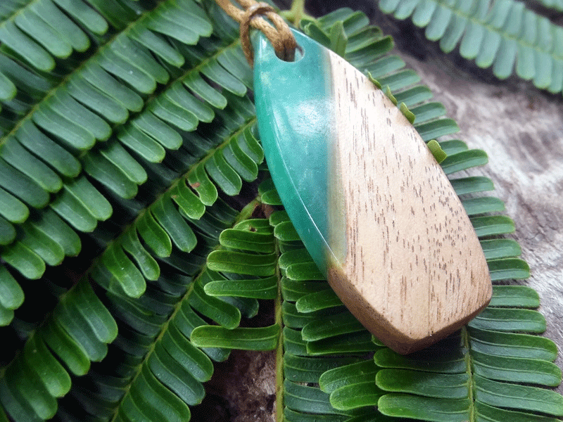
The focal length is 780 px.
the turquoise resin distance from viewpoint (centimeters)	10.0
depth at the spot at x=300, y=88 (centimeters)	10.4
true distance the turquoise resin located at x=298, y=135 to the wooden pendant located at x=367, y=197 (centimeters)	1.2
